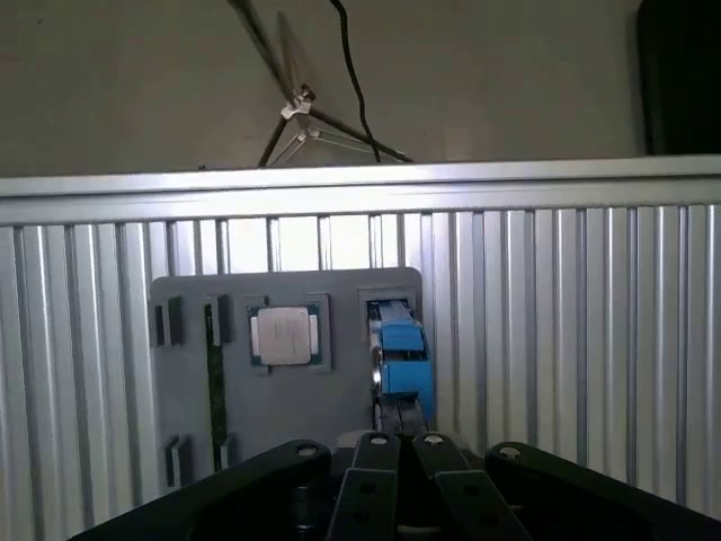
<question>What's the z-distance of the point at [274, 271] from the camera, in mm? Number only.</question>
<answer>344</answer>
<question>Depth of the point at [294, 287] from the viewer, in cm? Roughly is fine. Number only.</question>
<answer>33</answer>
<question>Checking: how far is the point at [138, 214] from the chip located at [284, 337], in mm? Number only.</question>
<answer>148</answer>
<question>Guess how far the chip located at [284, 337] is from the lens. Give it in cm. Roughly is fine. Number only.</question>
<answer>32</answer>
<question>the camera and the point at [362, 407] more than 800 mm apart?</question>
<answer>no</answer>
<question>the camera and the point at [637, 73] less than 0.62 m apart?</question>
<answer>no</answer>
